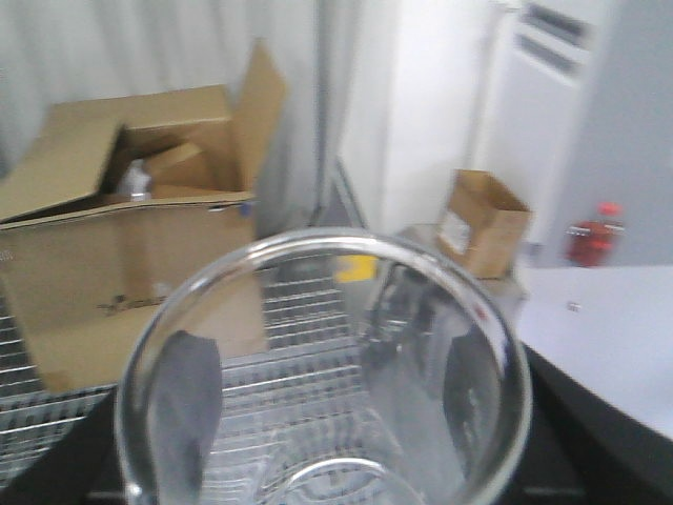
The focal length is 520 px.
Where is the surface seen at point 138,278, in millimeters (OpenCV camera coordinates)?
(-404, 88, 1081)

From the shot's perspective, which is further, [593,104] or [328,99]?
[328,99]

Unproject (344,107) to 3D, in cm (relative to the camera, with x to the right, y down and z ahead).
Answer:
(3.1, -38.3, 155.4)

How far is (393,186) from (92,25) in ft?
3.161

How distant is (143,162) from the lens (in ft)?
4.602

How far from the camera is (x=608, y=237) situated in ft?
3.457

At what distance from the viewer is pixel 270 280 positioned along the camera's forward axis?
0.116 m

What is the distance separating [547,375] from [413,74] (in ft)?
4.795

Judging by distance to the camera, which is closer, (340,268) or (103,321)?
(340,268)

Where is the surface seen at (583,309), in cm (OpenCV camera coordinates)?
(54.7, 16.2, 115.0)

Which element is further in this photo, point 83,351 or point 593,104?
point 83,351

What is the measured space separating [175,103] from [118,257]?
616 millimetres

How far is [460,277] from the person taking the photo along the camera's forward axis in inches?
4.44

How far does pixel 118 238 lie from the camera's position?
1025 millimetres

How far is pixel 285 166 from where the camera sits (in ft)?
5.246

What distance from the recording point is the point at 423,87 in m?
1.467

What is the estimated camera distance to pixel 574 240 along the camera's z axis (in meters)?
1.144

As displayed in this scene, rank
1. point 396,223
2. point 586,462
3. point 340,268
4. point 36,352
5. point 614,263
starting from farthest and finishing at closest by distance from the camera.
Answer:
point 396,223, point 36,352, point 614,263, point 340,268, point 586,462

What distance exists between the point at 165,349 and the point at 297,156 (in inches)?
60.22

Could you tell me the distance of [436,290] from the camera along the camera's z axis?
108mm

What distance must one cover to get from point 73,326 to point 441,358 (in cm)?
117.3

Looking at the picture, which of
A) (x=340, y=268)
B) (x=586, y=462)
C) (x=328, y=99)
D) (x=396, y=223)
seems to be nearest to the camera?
(x=586, y=462)

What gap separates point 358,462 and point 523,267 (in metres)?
1.180
